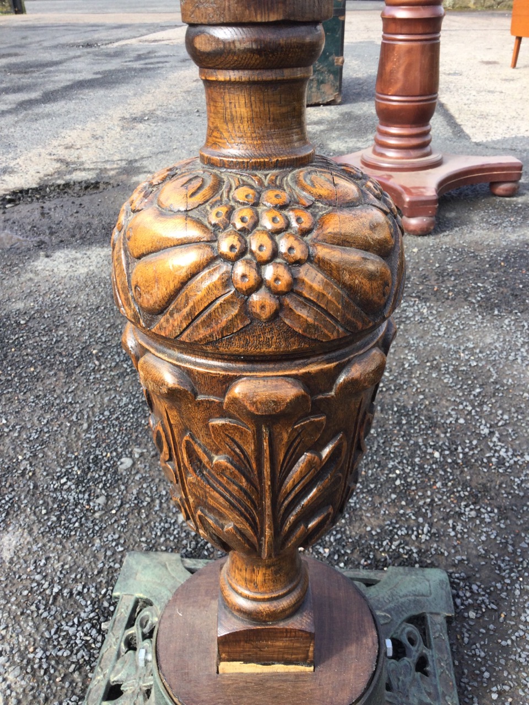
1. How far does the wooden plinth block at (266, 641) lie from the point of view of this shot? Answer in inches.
Approximately 31.3 in.
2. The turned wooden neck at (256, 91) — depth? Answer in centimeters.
That's 60.7 cm.
